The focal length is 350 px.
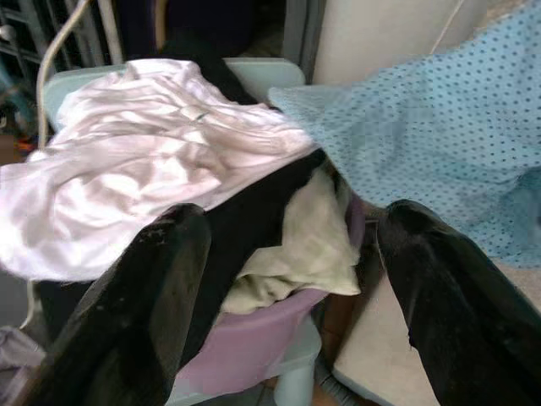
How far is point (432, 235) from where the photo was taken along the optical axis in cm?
7.3

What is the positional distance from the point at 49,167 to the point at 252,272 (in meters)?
0.151

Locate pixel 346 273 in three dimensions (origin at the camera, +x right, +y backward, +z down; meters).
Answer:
(0.056, -0.262, 0.055)

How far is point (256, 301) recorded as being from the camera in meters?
0.241

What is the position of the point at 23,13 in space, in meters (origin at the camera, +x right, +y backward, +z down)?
(-0.752, -1.012, -0.564)

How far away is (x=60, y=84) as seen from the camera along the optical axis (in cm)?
40.9

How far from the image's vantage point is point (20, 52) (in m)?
1.108

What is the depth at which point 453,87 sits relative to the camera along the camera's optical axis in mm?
235

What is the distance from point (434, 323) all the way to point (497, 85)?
21.9cm

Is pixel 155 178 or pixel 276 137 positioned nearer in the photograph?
pixel 155 178

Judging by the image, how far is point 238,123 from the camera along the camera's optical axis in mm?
359

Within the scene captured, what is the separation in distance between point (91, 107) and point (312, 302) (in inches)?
12.06

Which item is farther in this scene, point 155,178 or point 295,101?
point 295,101

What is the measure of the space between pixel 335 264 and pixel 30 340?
66.9cm

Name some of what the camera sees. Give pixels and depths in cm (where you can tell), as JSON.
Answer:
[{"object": "black garment", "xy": [253, 211], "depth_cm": 24.8}, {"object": "lilac basket", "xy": [270, 339]}]

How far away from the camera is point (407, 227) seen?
82mm

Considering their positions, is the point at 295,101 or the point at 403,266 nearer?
the point at 403,266

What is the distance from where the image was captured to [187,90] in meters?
0.416
